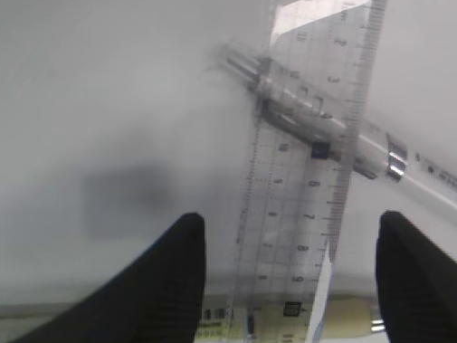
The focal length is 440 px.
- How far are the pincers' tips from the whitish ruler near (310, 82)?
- 1.7 inches
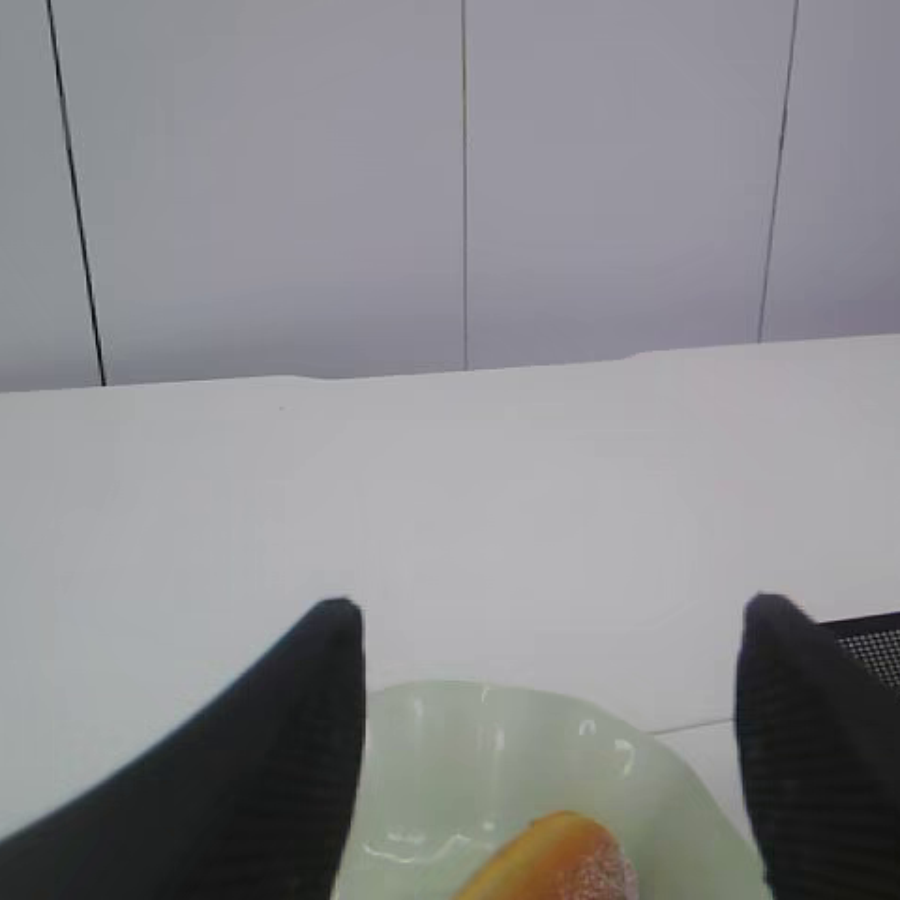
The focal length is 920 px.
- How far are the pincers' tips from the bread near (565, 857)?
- 8.8 inches
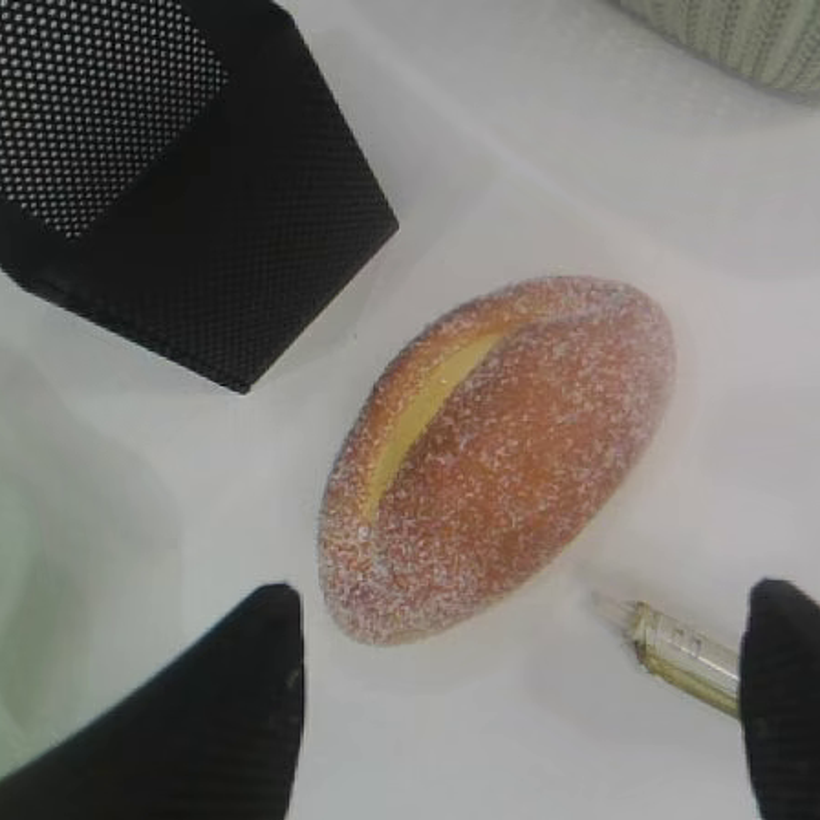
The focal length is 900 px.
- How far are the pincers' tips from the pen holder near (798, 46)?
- 7.4 inches
